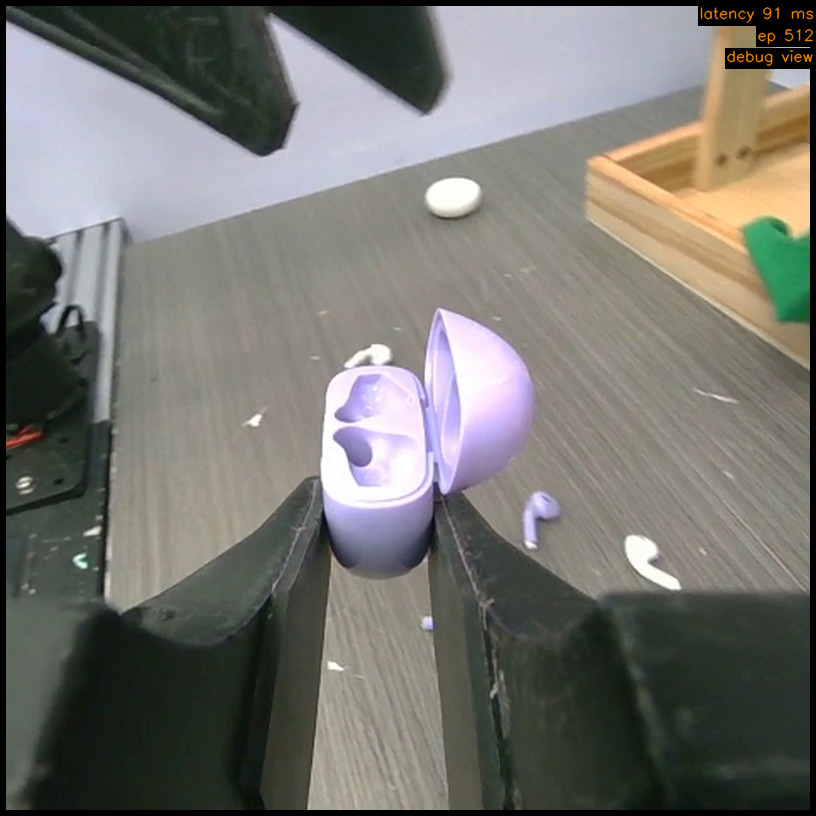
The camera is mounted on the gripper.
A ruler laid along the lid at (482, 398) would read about 31 millimeters.
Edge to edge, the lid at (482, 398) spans 20 millimeters.
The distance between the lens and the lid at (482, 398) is 111 millimeters.
